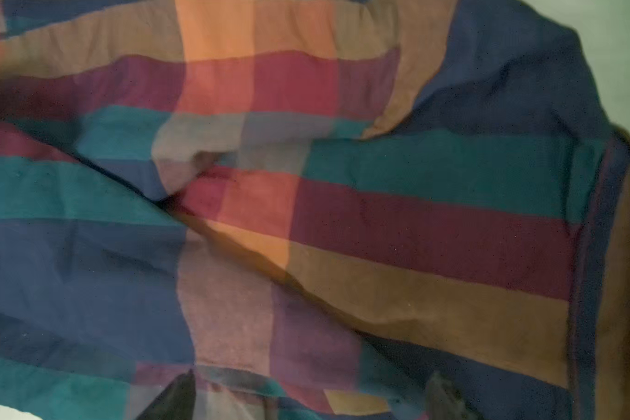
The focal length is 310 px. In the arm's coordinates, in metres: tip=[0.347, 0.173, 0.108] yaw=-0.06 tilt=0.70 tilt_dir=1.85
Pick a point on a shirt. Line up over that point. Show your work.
Shirt: at (304, 233)
Going straight down, the gripper lands at: (339, 354)
Gap right in the image ≈ -0.019 m
Gap up in the image ≈ 0.057 m
Image right, in the arm's axes = (cos(yaw), sin(yaw)) = (cos(-0.06), sin(-0.06)) = (0.998, -0.060)
Image up, in the arm's axes = (-sin(yaw), cos(yaw)) = (0.060, 0.998)
Move = gap right * image right + gap up * image up = -0.019 * (0.998, -0.060) + 0.057 * (0.060, 0.998) = (-0.016, 0.058) m
Goal = tip + move = (0.347, 0.173) + (-0.016, 0.058) = (0.331, 0.231) m
Distance to move = sqrt((-0.016)^2 + 0.058^2) = 0.060 m
Lined up to begin with (within 0.02 m)? 0.060 >= 0.02, so no
